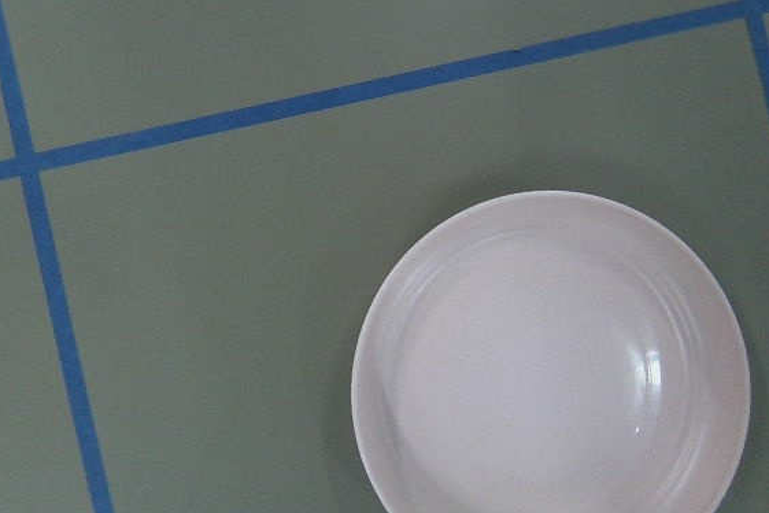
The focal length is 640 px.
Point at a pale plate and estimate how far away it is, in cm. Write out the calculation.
Position in the image: (550, 382)
Edges: (354, 364), (747, 364)
Span in the image = 747 - 354 = 393 px
Physical span ≈ 20.7 cm
Distance = focal length × physical span / span in the image = 640 × 20.7 / 393 = 33.7 cm
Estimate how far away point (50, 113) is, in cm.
34.0
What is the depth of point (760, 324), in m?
0.348
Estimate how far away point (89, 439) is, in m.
0.338
